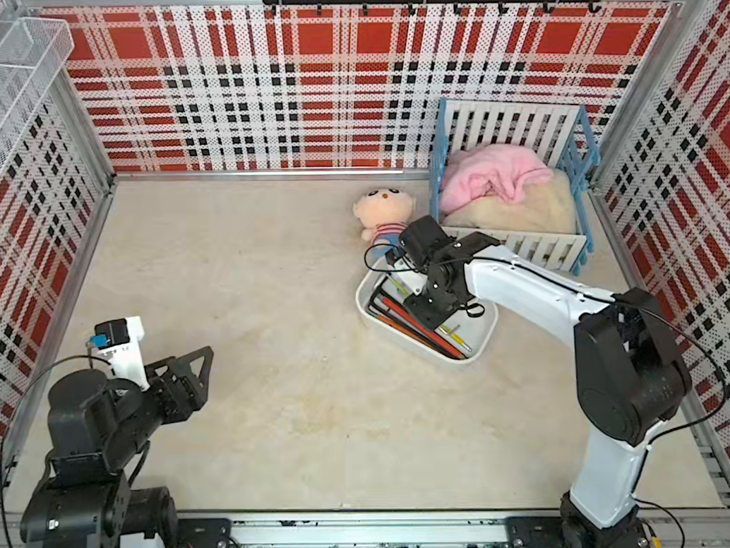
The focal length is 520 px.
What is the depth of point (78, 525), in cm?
47.4
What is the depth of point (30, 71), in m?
0.798
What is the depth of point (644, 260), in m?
1.103
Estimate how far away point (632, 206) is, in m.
1.139
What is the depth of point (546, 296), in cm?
56.3
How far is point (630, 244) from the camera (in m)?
1.150
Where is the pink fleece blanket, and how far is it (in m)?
(473, 170), 1.009 m
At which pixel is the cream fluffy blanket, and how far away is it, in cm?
(472, 176), 102.1 cm
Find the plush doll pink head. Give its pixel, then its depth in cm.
(387, 206), 106.7 cm
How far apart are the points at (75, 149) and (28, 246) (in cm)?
27.2
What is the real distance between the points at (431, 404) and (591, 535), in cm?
29.9
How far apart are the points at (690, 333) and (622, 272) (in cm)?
16.3
